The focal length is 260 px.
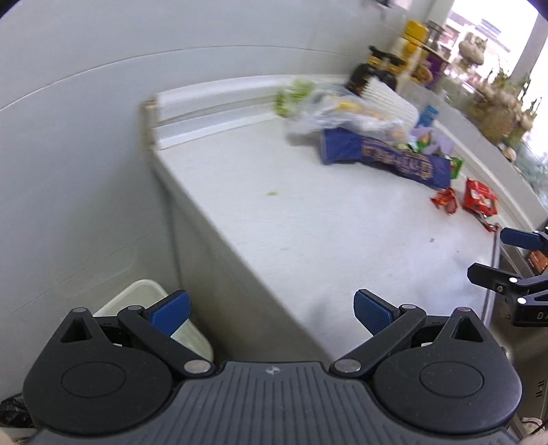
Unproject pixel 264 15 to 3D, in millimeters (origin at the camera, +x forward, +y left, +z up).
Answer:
(233, 10, 269)

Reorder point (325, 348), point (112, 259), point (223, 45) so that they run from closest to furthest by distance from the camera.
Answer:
point (325, 348) → point (223, 45) → point (112, 259)

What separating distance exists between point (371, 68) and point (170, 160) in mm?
400

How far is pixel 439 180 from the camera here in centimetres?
35.8

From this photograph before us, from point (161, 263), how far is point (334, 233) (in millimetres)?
366

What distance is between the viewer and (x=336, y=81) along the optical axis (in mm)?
420

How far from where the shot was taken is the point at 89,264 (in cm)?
32.5

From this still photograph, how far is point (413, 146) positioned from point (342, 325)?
29.4cm

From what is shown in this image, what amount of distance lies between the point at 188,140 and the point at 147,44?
0.13 meters

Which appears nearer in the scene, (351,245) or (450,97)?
(351,245)

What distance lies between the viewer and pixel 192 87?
0.26m

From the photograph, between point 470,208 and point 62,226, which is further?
point 470,208

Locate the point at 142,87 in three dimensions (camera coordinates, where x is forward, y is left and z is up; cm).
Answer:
(21.4, 13.8, 15.4)

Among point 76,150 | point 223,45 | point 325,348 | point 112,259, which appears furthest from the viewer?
point 112,259

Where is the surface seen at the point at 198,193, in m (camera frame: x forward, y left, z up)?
(0.239, 0.072, 0.037)

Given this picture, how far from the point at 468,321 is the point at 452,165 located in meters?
0.42

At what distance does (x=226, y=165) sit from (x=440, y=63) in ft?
1.90

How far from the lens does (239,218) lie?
234mm

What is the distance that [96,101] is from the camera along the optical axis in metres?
0.19

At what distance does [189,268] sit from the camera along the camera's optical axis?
1.497 feet

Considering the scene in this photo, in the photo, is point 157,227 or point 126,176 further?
point 157,227

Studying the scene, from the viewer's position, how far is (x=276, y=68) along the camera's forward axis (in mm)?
321

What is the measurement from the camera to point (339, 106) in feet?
0.97
